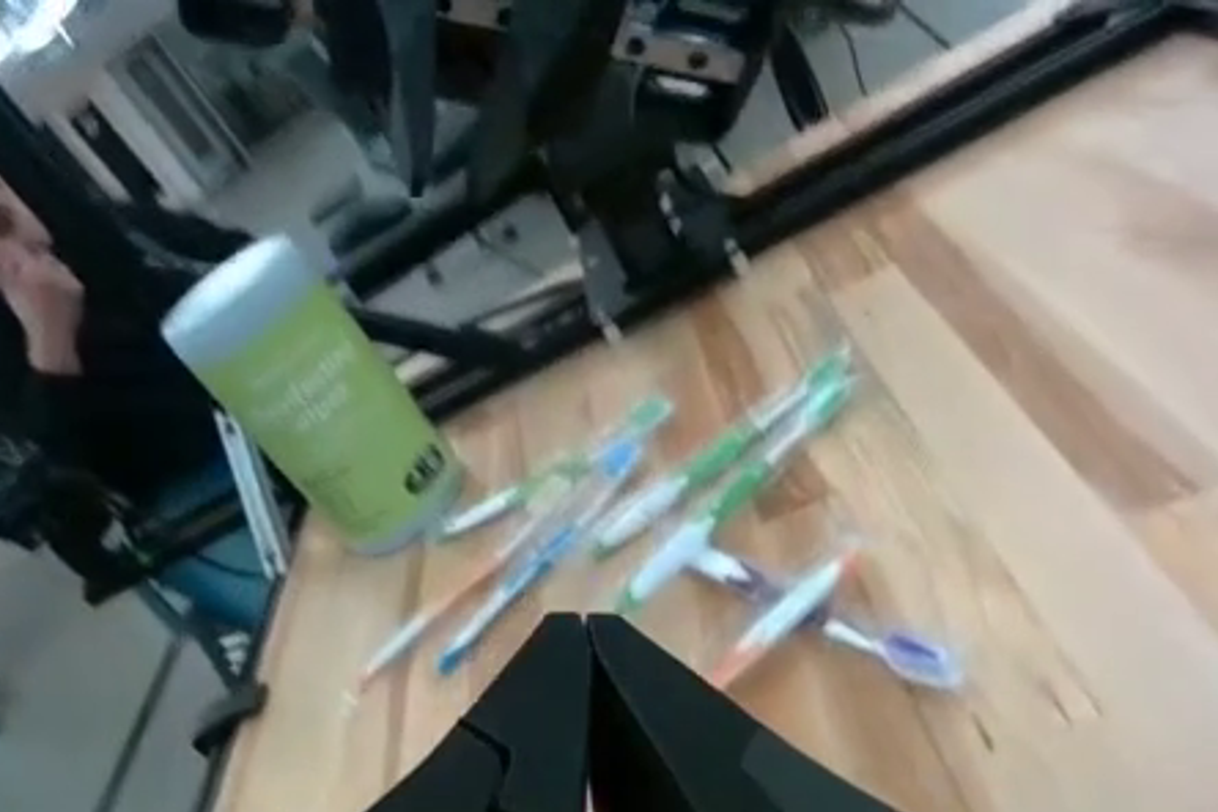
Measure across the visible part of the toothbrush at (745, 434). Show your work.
True size ≈ 18.2 cm
Edge pixels: (596, 543), (849, 359)
Size in pixels = √((849 - 596)² + (543 - 359)²) = 313 px
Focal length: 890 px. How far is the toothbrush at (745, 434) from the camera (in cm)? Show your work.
Distance from the camera = focal length × true size / size in pixels = 890 × 18.2 / 313 = 51.8 cm
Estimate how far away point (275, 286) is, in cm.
56.1
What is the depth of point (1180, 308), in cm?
41.1
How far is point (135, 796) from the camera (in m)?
2.376
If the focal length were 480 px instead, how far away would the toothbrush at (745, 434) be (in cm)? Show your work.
Distance from the camera = focal length × true size / size in pixels = 480 × 18.2 / 313 = 27.9 cm
